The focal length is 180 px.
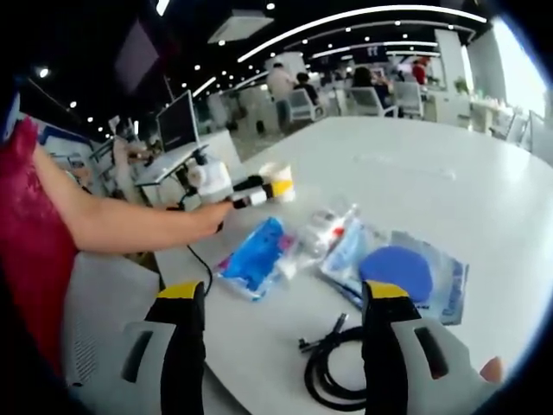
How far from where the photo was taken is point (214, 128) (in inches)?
180.22

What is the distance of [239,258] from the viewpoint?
0.271 m

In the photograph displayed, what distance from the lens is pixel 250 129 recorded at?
478.3 centimetres

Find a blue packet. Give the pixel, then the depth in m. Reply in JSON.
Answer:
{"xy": [255, 255], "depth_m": 0.290}

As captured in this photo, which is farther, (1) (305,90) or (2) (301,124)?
(2) (301,124)

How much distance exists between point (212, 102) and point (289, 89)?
8.570 ft

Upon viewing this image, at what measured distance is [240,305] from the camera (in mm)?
238

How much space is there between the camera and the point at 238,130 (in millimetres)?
4828

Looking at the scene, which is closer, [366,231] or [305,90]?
[366,231]

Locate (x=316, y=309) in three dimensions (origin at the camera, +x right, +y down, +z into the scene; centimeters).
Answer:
(4.7, 13.6, 20.5)

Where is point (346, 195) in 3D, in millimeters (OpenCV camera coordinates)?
(144, -18, 379)

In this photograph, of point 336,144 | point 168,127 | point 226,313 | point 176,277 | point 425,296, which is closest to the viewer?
point 425,296

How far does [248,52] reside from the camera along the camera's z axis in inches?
139.12

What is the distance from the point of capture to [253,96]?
426.3 centimetres

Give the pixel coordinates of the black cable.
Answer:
[333, 372]

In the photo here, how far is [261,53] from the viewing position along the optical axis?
3.540 metres

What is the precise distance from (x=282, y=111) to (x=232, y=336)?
3.350 meters

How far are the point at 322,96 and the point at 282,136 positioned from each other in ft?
3.943

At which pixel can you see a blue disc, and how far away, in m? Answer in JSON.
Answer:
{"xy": [402, 272], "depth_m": 0.190}

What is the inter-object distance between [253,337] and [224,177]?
262 mm
